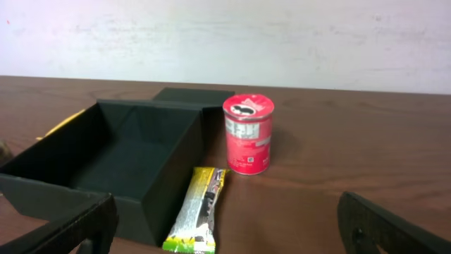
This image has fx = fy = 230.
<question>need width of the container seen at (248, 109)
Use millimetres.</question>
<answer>62</answer>
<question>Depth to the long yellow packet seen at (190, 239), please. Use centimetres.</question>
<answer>24.9</answer>
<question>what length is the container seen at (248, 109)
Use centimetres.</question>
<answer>11.8</answer>
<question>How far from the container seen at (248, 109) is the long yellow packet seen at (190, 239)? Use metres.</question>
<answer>0.175</answer>
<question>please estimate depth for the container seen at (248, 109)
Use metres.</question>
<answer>0.314</answer>
